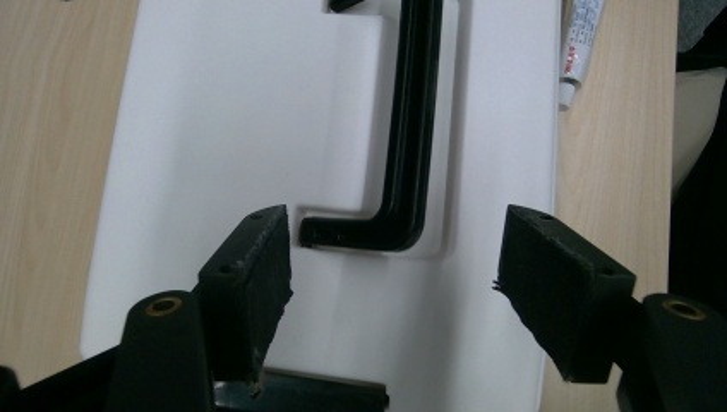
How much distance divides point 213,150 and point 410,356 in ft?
0.355

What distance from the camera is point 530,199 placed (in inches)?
5.19

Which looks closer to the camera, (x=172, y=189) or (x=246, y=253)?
(x=246, y=253)

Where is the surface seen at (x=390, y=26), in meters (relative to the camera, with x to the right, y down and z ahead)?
(0.011, -0.072, 0.148)

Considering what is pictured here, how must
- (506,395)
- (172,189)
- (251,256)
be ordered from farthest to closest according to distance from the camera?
(172,189), (506,395), (251,256)

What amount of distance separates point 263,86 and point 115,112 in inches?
9.76

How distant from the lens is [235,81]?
151mm

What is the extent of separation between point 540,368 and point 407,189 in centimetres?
7.6

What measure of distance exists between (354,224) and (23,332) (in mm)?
344

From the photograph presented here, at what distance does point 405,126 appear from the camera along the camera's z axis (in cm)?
12.7

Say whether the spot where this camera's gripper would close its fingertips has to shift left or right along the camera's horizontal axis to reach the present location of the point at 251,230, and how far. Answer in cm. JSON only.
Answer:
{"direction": "left", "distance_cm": 3.6}

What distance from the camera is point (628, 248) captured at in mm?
261

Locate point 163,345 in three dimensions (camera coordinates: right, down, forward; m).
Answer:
(-0.031, 0.022, 0.057)

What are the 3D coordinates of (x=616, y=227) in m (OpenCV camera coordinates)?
(0.180, 0.015, 0.264)

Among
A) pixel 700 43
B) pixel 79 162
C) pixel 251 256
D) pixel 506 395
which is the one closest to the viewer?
pixel 251 256

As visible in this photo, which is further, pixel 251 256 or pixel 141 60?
pixel 141 60

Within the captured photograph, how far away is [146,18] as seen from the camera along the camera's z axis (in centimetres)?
15.9

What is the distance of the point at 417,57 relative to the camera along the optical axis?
13.2 cm

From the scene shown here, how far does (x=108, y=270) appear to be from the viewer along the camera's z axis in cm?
14.5

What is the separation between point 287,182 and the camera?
0.144 m

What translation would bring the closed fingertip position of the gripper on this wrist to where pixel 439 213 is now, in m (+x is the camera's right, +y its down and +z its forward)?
(0.019, -0.005, 0.025)

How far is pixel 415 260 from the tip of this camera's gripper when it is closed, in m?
0.025

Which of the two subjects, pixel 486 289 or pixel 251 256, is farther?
pixel 486 289

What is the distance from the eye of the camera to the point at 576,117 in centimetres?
27.6

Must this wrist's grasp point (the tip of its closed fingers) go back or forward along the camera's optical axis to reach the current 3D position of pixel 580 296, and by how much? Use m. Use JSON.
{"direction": "back", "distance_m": 0.043}

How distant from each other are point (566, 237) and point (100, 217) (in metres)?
0.166

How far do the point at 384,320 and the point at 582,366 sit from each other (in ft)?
0.228
